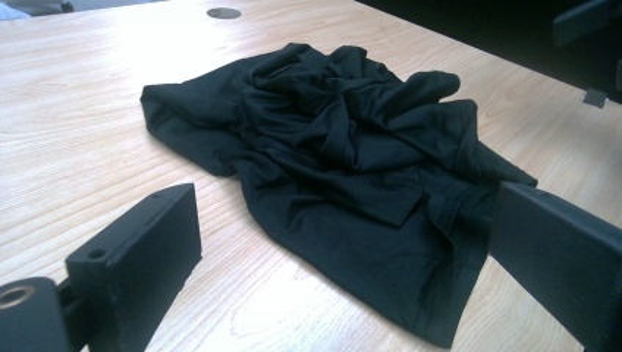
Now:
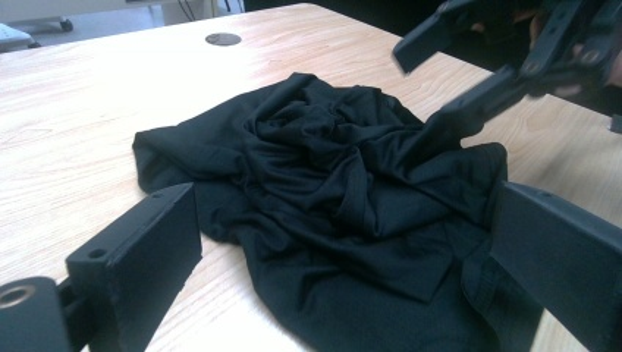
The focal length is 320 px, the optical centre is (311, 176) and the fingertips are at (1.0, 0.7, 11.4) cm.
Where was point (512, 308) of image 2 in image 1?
[471, 231]
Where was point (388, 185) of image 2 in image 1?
[369, 132]
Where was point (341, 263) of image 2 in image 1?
[324, 193]
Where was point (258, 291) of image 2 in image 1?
[252, 212]
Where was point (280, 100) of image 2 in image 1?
[276, 62]
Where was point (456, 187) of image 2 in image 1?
[431, 137]
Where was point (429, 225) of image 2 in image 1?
[405, 167]
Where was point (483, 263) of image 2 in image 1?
[448, 196]
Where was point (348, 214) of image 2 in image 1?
[330, 148]
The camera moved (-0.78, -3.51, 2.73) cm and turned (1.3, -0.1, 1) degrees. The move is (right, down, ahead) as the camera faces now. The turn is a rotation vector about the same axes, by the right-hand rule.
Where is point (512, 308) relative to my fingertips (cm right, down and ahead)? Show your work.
Match in image 1: (471, 231)
Lens distortion: small
Corrected for the turn = (471, 231) rotated by (-1.3, 0.1, -1) degrees = (473, 236)
Disparity in y = 236 - 308 = -72 px
Pixels from centre = 236 - 176 = 60 px
Depth = (focal length × move down - pixels from centre × move ahead) / disparity = (320 × (-3.51) - 60 × 2.73) / (-72) = (-1123.2 - 163.8) / (-72) = -1287 / (-72) = 17.9 cm
Right of the camera ≈ 11.5 cm
Down from the camera ≈ 7.5 cm
From the fingertips = (right, down, depth) - fingertips = (11.5, 7.5, 17.9) - (1.0, 0.7, 11.4) = (10.5, 6.8, 6.5) cm
Between the fingers? no
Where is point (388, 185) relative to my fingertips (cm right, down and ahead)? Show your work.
Match in image 1: (369, 132)
Lens distortion: small
Corrected for the turn = (369, 132) rotated by (-1.3, 0.1, -1) degrees = (369, 138)
Disparity in y = 138 - 185 = -47 px
Pixels from centre = 138 - 176 = -38 px
Depth = (focal length × move down - pixels from centre × move ahead) / disparity = (320 × (-3.51) - (-38) × 2.73) / (-47) = (-1123.2 - (-103.74)) / (-47) = -1019.46 / (-47) = 21.7 cm
Right of the camera = (x - centre x) × depth / focal length = (388 - 311) × 21.7 / 320 = 5.2 cm
Down from the camera = (y - centre y) × depth / focal length = (185 - 176) × 21.7 / 320 = 0.6 cm
From the fingertips = (right, down, depth) - fingertips = (5.2, 0.6, 21.7) - (1.0, 0.7, 11.4) = (4.2, -0.1, 10.3) cm
Between the fingers? no
